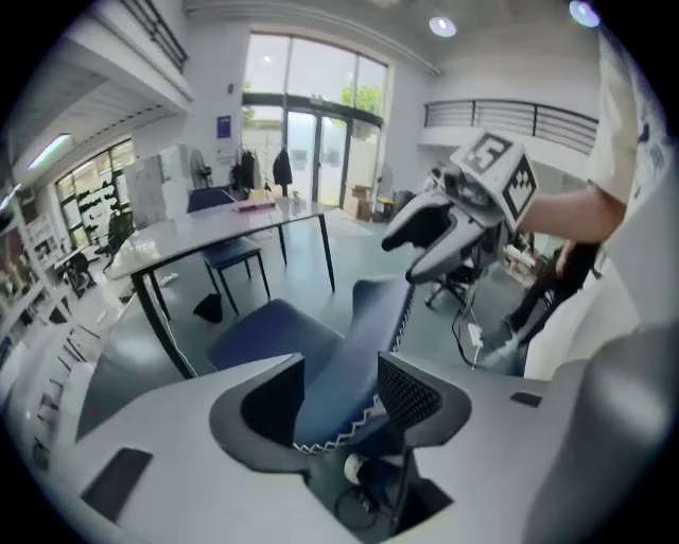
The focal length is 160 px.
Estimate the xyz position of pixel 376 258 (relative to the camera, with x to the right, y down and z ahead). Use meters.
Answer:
(0.505, -0.216, 2.161)

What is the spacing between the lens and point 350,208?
158.33 inches

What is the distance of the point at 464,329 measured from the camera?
3.987ft

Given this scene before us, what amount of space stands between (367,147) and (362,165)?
0.54 metres

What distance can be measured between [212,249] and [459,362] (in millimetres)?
2076

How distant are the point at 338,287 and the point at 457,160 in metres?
1.46

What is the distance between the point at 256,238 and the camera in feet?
7.55

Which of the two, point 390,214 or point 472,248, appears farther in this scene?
point 390,214

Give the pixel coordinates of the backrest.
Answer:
[354, 351]

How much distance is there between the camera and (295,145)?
3116 millimetres

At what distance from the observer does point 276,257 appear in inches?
74.57

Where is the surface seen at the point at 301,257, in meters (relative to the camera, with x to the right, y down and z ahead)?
(-0.469, -0.210, 1.969)

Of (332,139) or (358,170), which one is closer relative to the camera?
(332,139)

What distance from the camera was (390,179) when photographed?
12.846ft

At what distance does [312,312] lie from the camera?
4.172 feet

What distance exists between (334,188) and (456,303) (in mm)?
3996

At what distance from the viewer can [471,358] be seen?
0.97 meters

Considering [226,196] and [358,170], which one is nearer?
[226,196]
